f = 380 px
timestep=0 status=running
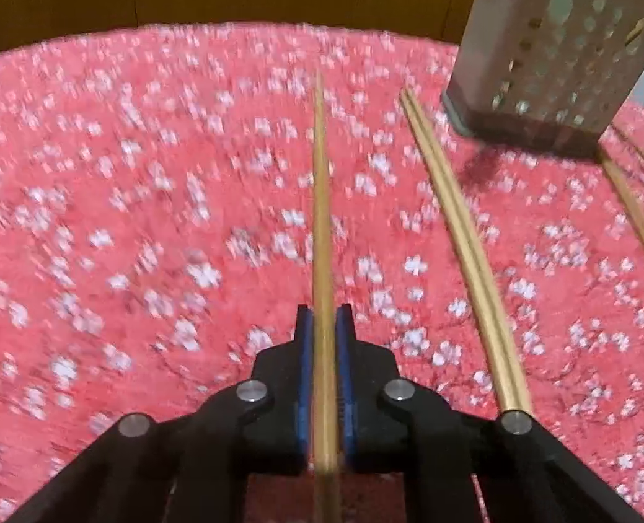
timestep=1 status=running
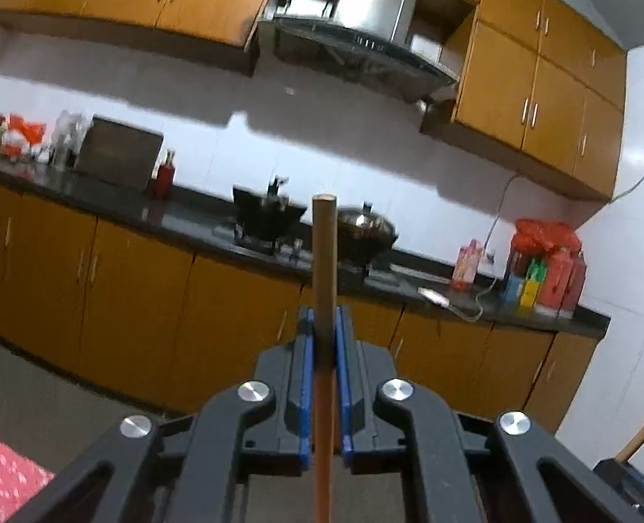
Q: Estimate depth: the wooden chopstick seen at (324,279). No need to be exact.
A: 103 millimeters.
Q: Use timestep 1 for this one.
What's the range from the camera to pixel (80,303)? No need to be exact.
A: 1192 millimeters.
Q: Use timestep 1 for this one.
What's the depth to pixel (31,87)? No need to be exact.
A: 1480 millimeters.
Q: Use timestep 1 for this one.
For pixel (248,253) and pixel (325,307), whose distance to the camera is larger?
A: Pixel (248,253).
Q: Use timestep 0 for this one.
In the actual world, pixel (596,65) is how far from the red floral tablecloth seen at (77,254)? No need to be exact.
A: 311 millimeters.
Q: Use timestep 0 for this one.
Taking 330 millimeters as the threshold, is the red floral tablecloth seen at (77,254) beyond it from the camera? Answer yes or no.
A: No.
